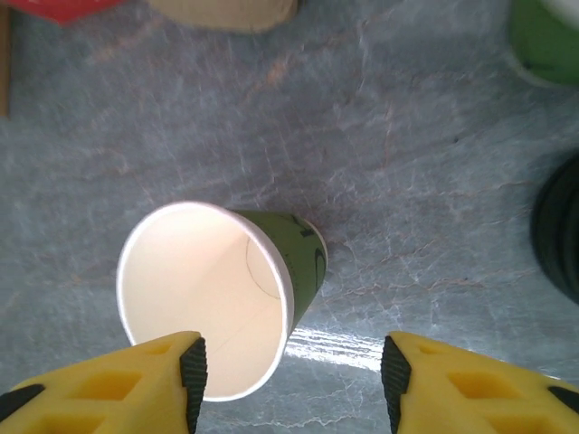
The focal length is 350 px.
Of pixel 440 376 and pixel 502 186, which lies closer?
pixel 440 376

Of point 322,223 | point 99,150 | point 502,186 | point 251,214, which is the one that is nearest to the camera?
point 251,214

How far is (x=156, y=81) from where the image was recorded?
0.29 m

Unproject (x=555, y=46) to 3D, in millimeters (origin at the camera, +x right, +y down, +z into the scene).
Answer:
(104, -66, 139)

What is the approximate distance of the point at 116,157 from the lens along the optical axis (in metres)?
0.31

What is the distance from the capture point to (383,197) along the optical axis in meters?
0.23

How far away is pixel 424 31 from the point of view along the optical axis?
21.2 cm

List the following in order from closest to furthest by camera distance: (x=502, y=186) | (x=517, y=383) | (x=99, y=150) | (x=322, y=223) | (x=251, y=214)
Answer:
1. (x=517, y=383)
2. (x=251, y=214)
3. (x=502, y=186)
4. (x=322, y=223)
5. (x=99, y=150)

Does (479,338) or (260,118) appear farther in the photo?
(260,118)

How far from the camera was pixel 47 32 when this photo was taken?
327mm

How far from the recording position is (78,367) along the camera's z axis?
7.0 centimetres

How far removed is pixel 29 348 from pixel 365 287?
0.37 meters

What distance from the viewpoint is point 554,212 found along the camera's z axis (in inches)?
7.13

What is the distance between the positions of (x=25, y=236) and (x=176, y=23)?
26.7cm

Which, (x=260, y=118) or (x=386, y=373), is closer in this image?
(x=386, y=373)

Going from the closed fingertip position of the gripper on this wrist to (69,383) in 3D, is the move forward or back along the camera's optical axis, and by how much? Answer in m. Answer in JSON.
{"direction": "back", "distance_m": 0.030}

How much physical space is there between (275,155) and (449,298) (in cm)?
14.8

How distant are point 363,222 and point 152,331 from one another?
0.14 meters

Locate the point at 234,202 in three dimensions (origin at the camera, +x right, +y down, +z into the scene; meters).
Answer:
(-0.044, -0.008, 0.268)

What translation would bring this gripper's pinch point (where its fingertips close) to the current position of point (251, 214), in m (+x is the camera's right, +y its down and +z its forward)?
(-0.021, -0.035, 0.086)

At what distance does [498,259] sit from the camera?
0.21 m

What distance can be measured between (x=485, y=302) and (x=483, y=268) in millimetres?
21

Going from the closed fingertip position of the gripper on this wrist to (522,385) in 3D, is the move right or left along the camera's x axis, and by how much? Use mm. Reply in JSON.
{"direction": "right", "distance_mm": 41}

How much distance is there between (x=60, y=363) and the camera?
1.176 feet

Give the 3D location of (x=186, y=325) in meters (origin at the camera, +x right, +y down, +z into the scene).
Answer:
(-0.054, 0.056, 0.179)

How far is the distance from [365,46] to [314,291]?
0.16 metres

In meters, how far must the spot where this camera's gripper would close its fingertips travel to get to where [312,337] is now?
0.17
